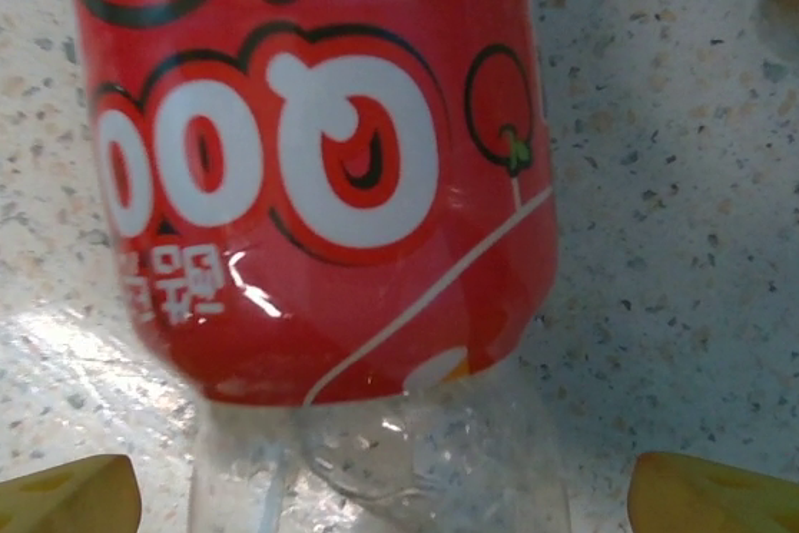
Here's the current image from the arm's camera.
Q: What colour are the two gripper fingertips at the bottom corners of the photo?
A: The gripper fingertips are yellow.
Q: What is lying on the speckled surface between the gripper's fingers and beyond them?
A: A bottle is lying on the speckled surface.
Q: How far across, left or right, is the red-labelled bottle at (314, 169) from the jaws? Measure in centimeters. Return JSON. Positive means right.
A: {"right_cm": -0.7}
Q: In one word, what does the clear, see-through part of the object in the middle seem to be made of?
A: Plastic
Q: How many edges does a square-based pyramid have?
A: A square-based pyramid has eight edges.
